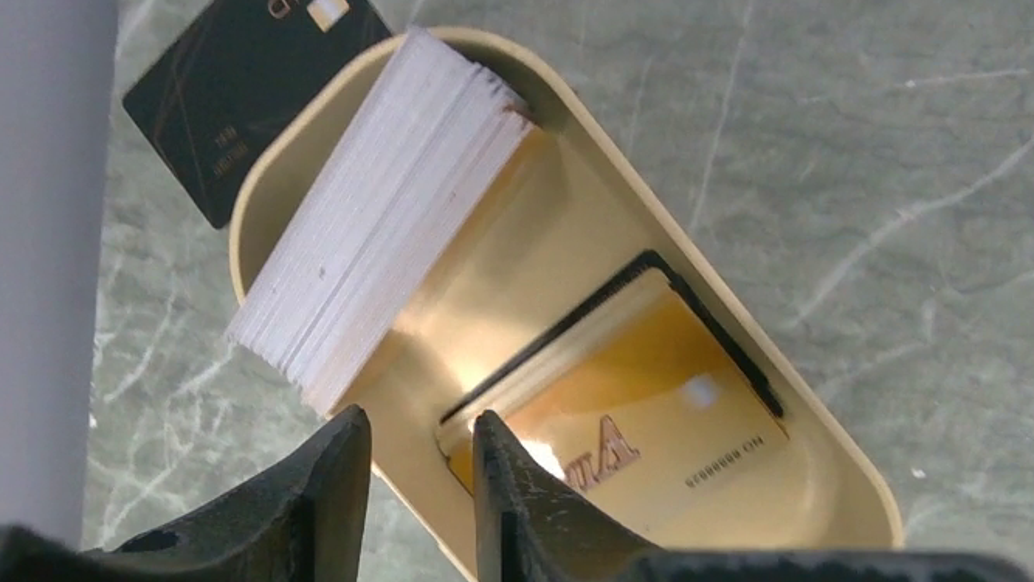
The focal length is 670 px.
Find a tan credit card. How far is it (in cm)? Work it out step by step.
Pixel: (634, 401)
Edges: (539, 339), (677, 509)
Size in the image = √((677 - 539)² + (509 - 339)²) = 219 px
True size ≈ 6.5 cm
Distance from the camera = focal length · true size / size in the image = 670 · 6.5 / 219 = 19.9 cm
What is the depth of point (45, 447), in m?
0.261
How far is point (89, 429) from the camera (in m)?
0.260
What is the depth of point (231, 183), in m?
0.218
